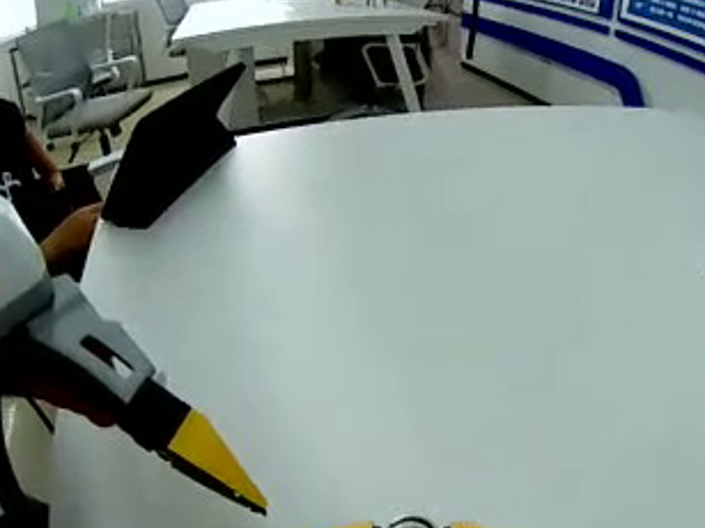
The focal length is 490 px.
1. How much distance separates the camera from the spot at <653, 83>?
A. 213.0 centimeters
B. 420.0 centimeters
A. 213.0 centimeters
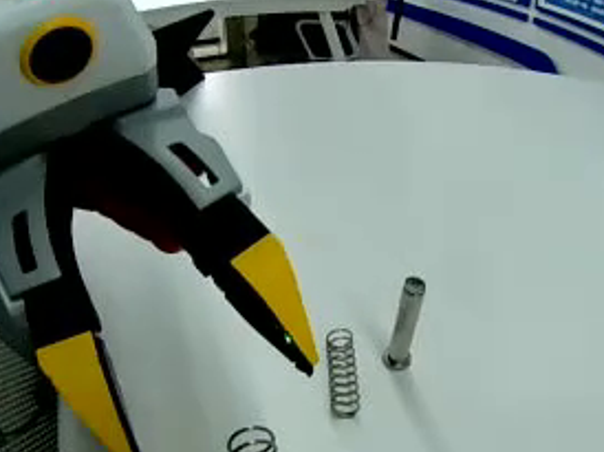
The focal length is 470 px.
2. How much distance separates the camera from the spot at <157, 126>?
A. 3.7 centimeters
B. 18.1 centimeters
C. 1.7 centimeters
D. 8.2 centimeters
B. 18.1 centimeters
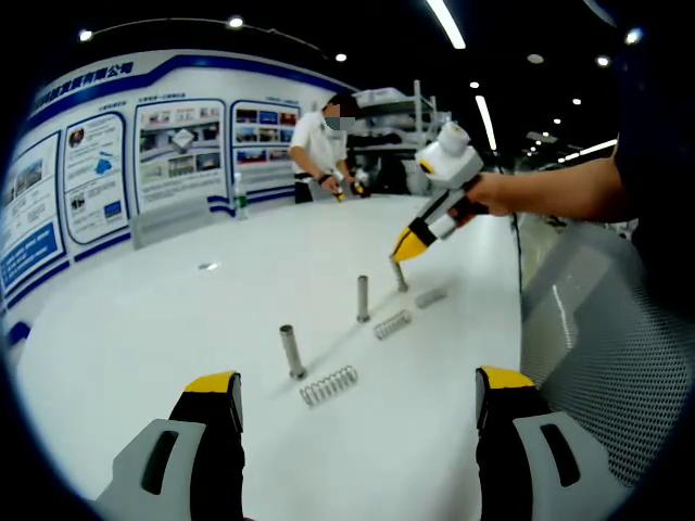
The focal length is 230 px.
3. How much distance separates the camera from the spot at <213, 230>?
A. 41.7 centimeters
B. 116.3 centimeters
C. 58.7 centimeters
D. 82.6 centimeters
D. 82.6 centimeters
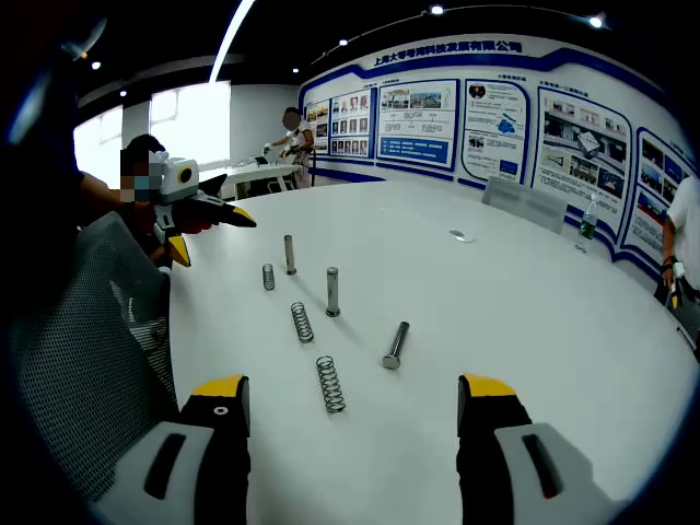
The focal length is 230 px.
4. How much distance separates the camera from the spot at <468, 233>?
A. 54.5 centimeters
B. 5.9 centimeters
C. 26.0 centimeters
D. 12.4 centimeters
A. 54.5 centimeters
